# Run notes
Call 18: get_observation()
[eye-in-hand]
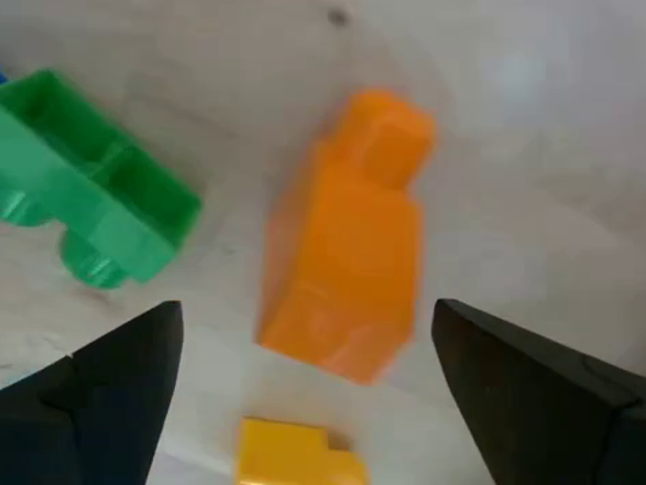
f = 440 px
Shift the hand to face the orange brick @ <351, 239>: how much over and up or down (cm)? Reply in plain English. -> The offset is 1.1 centimeters to the right and 1.7 centimeters up.
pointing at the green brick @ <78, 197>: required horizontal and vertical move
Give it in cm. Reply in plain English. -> That's 6.2 centimeters to the left and 2.5 centimeters up.
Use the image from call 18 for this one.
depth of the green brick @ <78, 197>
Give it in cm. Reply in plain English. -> Roughly 12.2 centimeters.
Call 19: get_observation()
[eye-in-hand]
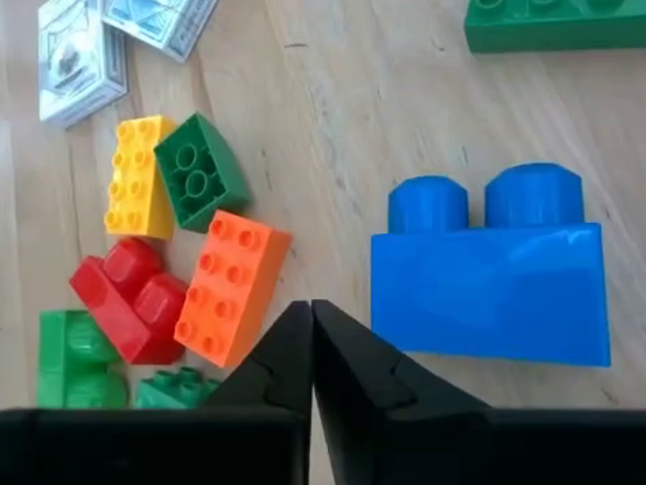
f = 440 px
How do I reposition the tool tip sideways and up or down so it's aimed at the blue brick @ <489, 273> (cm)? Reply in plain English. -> 5.4 centimeters to the right and 0.3 centimeters up.
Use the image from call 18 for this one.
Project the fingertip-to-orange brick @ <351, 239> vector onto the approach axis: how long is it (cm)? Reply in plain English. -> Around 0.9 centimeters to go.
